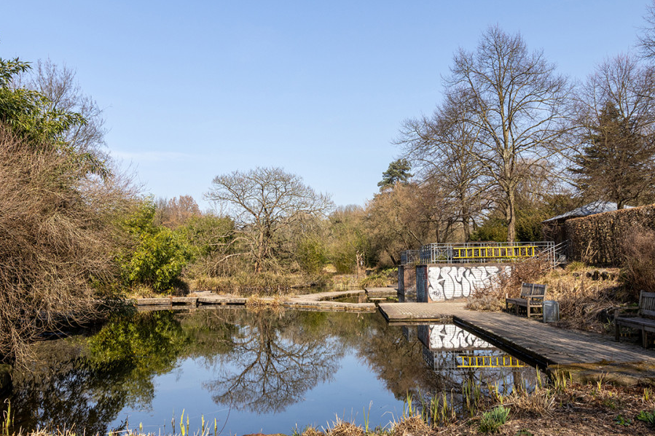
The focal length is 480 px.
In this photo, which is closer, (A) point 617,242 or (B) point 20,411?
(B) point 20,411

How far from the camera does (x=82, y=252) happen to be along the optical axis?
969 centimetres

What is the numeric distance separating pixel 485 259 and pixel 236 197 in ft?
51.1

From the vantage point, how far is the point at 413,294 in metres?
25.0

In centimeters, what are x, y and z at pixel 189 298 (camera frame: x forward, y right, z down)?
(2409, -694, 404)

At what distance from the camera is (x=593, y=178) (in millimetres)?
20022

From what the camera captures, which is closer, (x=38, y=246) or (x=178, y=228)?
(x=38, y=246)

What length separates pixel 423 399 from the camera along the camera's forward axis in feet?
23.3

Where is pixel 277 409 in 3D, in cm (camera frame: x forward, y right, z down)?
(788, -82, 313)

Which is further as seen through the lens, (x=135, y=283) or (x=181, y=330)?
(x=135, y=283)

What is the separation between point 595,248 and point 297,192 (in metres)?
16.6

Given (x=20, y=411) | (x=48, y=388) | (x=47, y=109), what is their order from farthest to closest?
1. (x=47, y=109)
2. (x=48, y=388)
3. (x=20, y=411)

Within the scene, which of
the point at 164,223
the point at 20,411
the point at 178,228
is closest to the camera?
the point at 20,411

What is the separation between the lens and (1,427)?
6512 millimetres

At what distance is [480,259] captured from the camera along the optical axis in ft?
68.9

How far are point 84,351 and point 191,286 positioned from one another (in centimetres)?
1674

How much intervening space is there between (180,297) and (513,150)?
60.8 feet

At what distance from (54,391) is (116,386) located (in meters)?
1.03

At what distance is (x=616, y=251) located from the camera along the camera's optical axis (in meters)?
17.9

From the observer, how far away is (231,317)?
1938 cm

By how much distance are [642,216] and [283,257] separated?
19.2 m

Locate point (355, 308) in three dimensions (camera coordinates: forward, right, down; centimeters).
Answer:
(2051, 117, 386)

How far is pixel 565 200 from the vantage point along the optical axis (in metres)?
27.2
